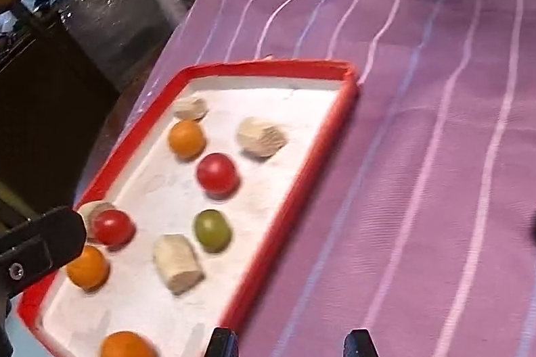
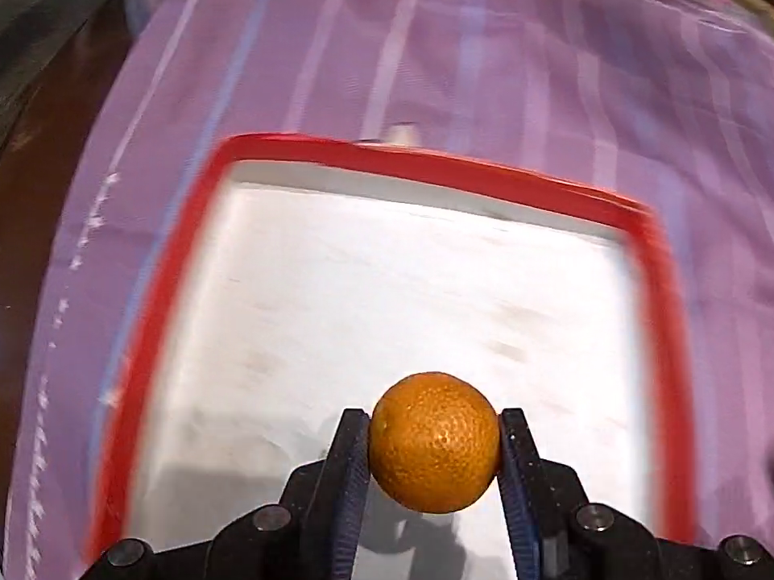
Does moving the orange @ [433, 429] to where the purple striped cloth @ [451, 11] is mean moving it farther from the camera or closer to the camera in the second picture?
farther
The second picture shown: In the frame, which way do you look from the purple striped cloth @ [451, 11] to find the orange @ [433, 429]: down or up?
down
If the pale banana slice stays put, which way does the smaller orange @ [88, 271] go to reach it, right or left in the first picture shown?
right
